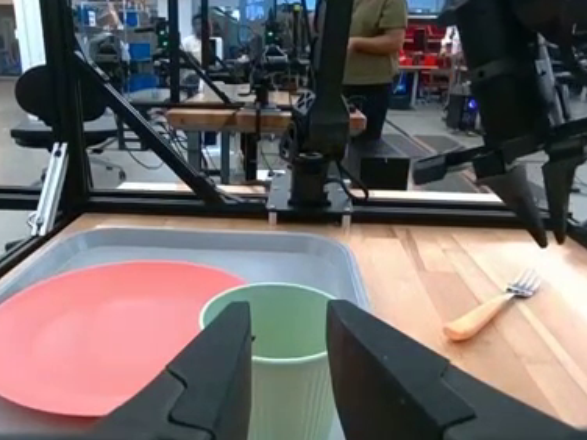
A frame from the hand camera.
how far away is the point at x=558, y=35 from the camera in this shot 15.3 inches.
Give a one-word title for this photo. Tableware
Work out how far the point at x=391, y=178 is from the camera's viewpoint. 102.8 inches.
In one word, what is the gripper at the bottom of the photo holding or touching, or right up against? Cup
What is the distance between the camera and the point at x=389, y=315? 19.4 inches.
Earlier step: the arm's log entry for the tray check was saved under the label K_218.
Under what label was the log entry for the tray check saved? Label K_218
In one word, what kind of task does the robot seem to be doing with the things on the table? Tidying
